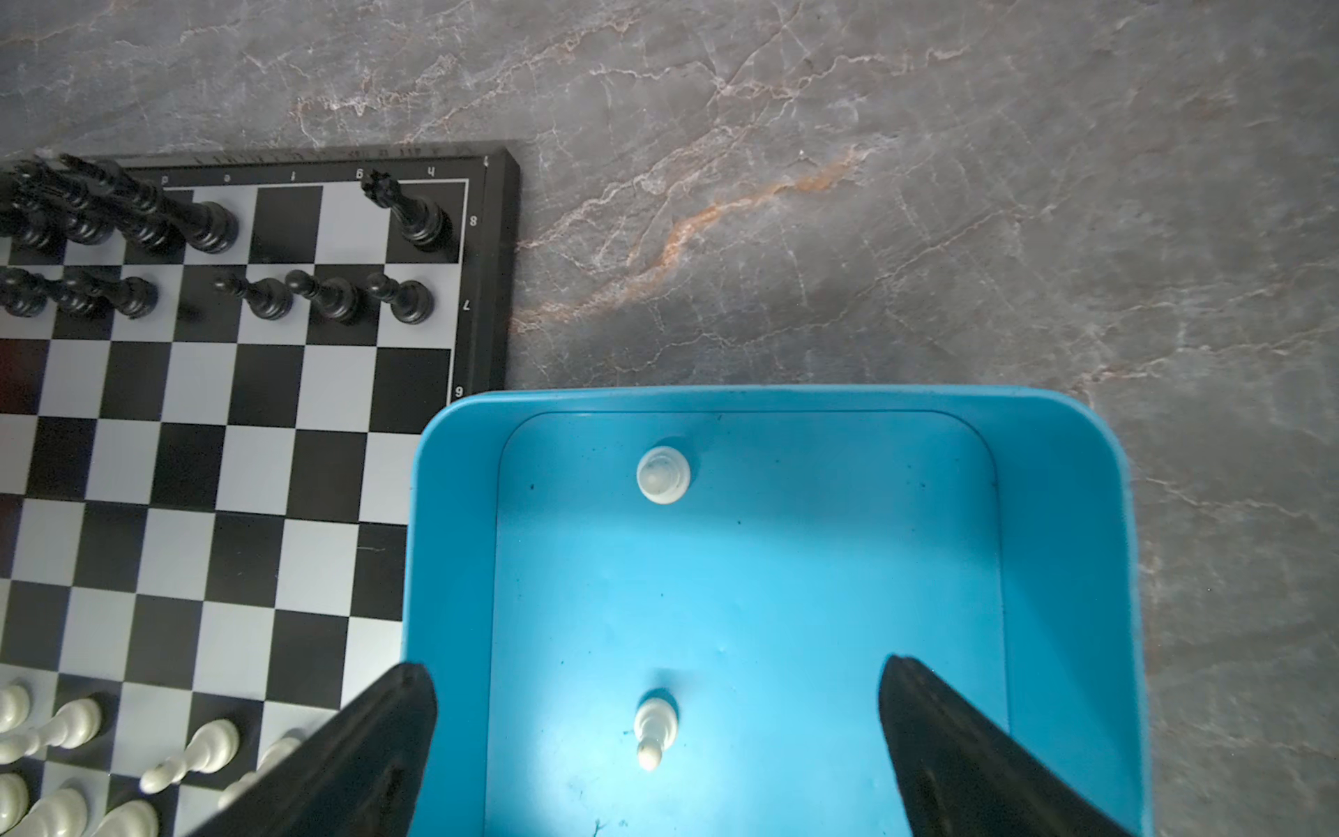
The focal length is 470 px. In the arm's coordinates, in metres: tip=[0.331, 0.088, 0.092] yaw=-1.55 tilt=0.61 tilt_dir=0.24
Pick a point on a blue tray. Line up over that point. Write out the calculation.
Blue tray: at (918, 521)
Where the gripper would land: (683, 591)
Error right in the image ≈ 0.084 m
Error up in the image ≈ 0.024 m
Image right, in the arm's axes = (cos(yaw), sin(yaw)) = (cos(-1.55), sin(-1.55)) = (0.021, -1.000)
Image up, in the arm's axes = (-sin(yaw), cos(yaw)) = (1.000, 0.021)
Move = error right × image right + error up × image up = 0.084 × (0.021, -1.000) + 0.024 × (1.000, 0.021) = (0.026, -0.083) m
New position = tip + move = (0.331, 0.088) + (0.026, -0.083) = (0.357, 0.005) m
Distance to move = √(0.026² + (-0.083)²) = 0.087 m
Lined up already (within 0.02 m)? 0.087 ≥ 0.02, so no
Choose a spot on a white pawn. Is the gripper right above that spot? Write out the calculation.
White pawn: at (211, 748)
Where the gripper would land: (683, 591)
Error right in the image ≈ -0.169 m
Error up in the image ≈ -0.051 m
Image right, in the arm's axes = (cos(yaw), sin(yaw)) = (cos(-1.55), sin(-1.55)) = (0.021, -1.000)
Image up, in the arm's axes = (-sin(yaw), cos(yaw)) = (1.000, 0.021)
Move = error right × image right + error up × image up = -0.169 × (0.021, -1.000) + (-0.051) × (1.000, 0.021) = (-0.055, 0.168) m
New position = tip + move = (0.331, 0.088) + (-0.055, 0.168) = (0.276, 0.256) m
Distance to move = √((-0.055)² + 0.168²) = 0.177 m
Lined up (within 0.02 m)? 0.177 ≥ 0.02, so no
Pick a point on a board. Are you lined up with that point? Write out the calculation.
Board: at (211, 437)
Where the gripper would land: (683, 591)
Error right in the image ≈ -0.189 m
Error up in the image ≈ 0.055 m
Image right, in the arm's axes = (cos(yaw), sin(yaw)) = (cos(-1.55), sin(-1.55)) = (0.021, -1.000)
Image up, in the arm's axes = (-sin(yaw), cos(yaw)) = (1.000, 0.021)
Move = error right × image right + error up × image up = -0.189 × (0.021, -1.000) + 0.055 × (1.000, 0.021) = (0.051, 0.190) m
New position = tip + move = (0.331, 0.088) + (0.051, 0.190) = (0.382, 0.278) m
Distance to move = √(0.051² + 0.190²) = 0.197 m
Lined up (within 0.02 m)? 0.197 ≥ 0.02, so no
